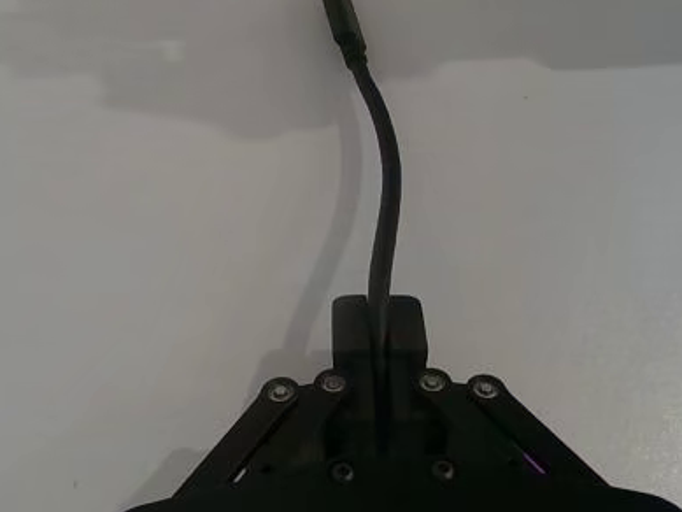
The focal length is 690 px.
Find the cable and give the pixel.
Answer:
[388,179]

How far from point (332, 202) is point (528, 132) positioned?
64 mm

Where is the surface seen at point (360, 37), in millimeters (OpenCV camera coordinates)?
(6, -69, 218)

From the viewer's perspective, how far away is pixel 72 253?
8.14 inches

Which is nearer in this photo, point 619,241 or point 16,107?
point 619,241

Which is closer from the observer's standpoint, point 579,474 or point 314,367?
point 579,474

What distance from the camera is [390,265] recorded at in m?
0.17

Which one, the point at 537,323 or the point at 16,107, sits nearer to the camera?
the point at 537,323

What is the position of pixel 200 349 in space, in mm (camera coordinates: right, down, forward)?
(-39, 26, 192)

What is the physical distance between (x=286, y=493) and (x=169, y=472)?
0.08 m

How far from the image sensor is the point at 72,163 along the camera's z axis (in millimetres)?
218

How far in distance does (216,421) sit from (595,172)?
13.0 centimetres

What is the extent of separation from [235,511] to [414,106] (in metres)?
0.15

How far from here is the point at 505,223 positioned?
19.8 cm

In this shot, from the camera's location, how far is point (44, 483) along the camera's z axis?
6.99 inches

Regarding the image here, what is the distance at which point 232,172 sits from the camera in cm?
21.3

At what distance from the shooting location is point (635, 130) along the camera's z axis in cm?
20.8

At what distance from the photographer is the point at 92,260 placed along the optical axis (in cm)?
20.5
